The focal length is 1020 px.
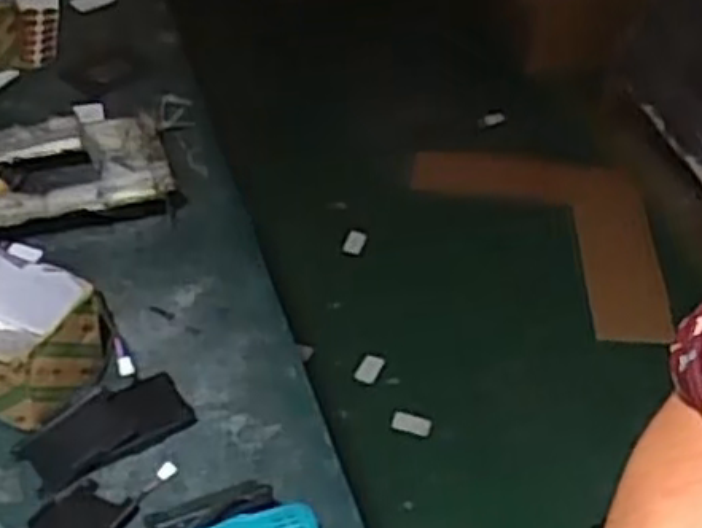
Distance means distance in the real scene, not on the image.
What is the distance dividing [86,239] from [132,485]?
317mm

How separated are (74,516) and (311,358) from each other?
1.125m

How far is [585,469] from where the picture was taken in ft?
6.138

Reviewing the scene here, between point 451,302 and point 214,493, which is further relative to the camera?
point 451,302

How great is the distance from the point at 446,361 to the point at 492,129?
2.845ft

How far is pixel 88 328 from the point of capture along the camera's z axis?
0.919 meters

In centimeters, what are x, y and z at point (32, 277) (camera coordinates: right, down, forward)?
(-29.0, 1.2, 93.4)

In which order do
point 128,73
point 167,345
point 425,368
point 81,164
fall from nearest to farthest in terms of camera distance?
point 167,345 → point 81,164 → point 128,73 → point 425,368

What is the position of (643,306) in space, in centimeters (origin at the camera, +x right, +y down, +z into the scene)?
(65.0, 9.4, 225.8)

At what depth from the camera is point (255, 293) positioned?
3.478 feet

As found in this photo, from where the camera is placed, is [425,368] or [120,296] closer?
[120,296]

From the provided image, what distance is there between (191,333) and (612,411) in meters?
1.208

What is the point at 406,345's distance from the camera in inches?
79.55

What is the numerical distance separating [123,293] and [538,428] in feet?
3.652

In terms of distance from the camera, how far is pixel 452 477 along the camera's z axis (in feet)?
5.974

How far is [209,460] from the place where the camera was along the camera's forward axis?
89.3cm

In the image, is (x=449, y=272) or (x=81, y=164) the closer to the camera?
(x=81, y=164)

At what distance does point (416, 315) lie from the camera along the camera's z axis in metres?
2.133

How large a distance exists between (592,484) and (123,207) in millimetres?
1124

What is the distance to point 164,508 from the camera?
0.844 metres

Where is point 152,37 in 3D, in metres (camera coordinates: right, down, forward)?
(-0.266, -0.304, 1.371)

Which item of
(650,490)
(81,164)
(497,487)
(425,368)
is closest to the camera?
(650,490)

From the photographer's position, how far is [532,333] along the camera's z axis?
2.143m
